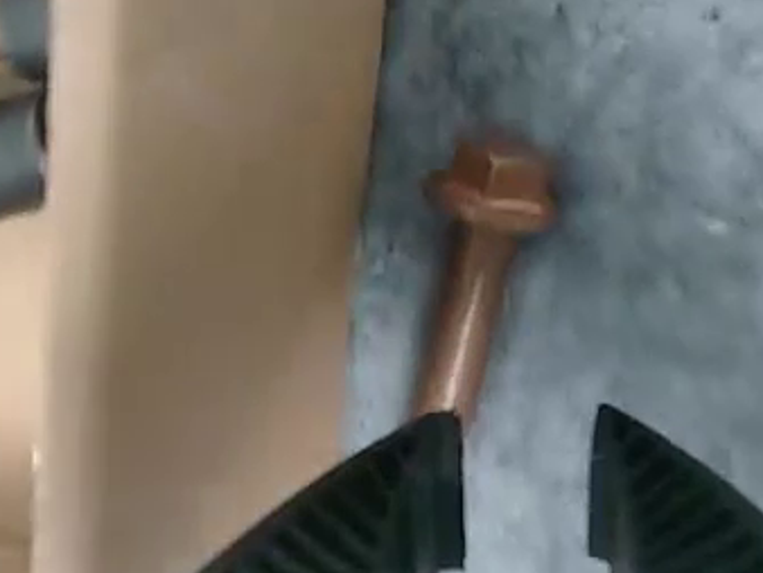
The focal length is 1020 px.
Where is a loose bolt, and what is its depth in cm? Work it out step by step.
Position in the image: (475, 271)
Edges: (477, 396), (496, 135)
Size in the image = sqrt((496 - 477)**2 + (396 - 135)**2) = 262 px
True size ~ 4.1 cm
Depth = focal length * true size / size in the image = 1020 * 4.1 / 262 = 16.0 cm
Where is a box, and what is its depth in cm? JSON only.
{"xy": [208, 224], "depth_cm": 11.5}
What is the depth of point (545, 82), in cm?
15.1
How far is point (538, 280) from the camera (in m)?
0.156
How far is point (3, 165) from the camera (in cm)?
15.5
